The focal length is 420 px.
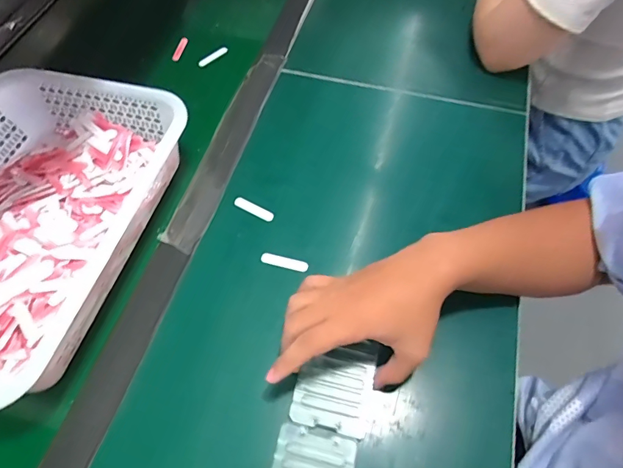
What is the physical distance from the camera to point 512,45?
585mm

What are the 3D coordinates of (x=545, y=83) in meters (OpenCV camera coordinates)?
(0.389, -0.250, 0.703)

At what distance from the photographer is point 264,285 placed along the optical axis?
45.9cm

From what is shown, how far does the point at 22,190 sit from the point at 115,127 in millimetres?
130

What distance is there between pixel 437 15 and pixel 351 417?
672 mm

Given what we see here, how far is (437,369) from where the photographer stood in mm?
399

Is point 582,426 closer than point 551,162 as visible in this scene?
Yes

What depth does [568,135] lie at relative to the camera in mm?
747

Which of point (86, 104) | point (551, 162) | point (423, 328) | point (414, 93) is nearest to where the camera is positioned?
point (423, 328)

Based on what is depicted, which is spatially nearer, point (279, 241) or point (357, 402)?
point (357, 402)

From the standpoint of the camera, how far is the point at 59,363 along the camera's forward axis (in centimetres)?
39.4

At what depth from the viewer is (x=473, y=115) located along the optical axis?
0.590 meters

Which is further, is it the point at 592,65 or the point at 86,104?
the point at 592,65

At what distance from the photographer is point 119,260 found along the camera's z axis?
0.442 meters

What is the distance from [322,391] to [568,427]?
8.92 inches

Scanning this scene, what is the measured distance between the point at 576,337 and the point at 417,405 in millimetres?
497

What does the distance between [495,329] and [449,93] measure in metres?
0.341

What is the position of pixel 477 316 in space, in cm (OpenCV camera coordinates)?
(16.7, 8.3, 42.5)

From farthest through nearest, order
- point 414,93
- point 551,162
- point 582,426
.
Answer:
1. point 551,162
2. point 414,93
3. point 582,426

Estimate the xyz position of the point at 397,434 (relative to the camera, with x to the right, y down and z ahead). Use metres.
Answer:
(0.075, 0.174, 0.368)

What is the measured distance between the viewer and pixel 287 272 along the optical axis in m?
0.459

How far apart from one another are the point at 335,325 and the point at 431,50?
1.747 ft

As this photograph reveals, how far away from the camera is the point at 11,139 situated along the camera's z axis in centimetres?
54.0
